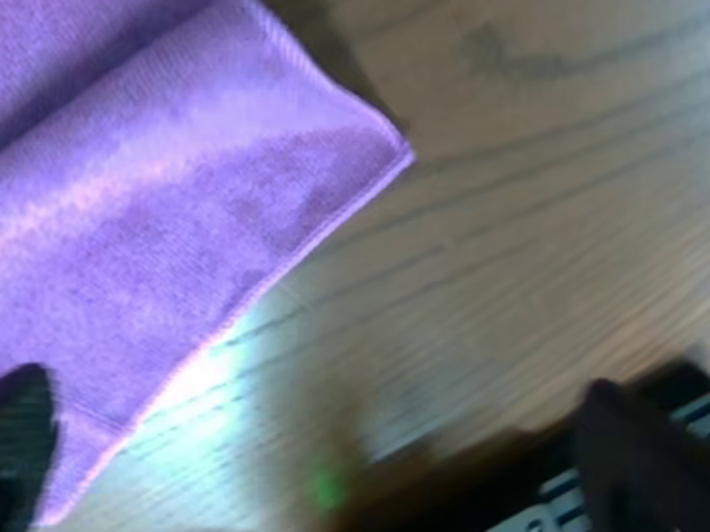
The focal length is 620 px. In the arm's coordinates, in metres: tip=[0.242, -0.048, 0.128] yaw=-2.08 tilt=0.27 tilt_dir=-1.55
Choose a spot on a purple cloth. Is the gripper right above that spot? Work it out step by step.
Purple cloth: pixel (42, 149)
Spot straight below the gripper: (227, 181)
Offset right in the picture ~ -0.061 m
Offset up in the picture ~ 0.016 m
Picture right, in the arm's axes = (cos(yaw), sin(yaw)) = (cos(-2.08), sin(-2.08)) = (-0.487, -0.873)
Picture up, in the arm's axes = (-sin(yaw), cos(yaw)) = (0.873, -0.487)
Move = offset right * picture right + offset up * picture up = -0.061 * (-0.487, -0.873) + 0.016 * (0.873, -0.487) = (0.044, 0.045) m
New position = tip + move = (0.242, -0.048) + (0.044, 0.045) = (0.286, -0.003) m
Distance to move = sqrt(0.044**2 + 0.045**2) = 0.063 m
Lined up (within 0.02 m)? 0.063 >= 0.02, so no
